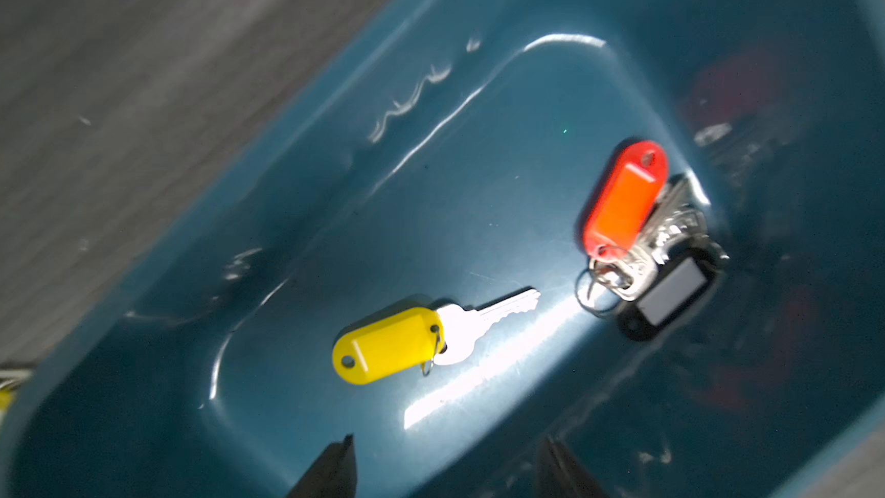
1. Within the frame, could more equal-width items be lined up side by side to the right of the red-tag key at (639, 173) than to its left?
No
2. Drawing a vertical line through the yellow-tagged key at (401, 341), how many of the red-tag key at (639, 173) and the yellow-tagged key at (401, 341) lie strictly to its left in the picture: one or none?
None
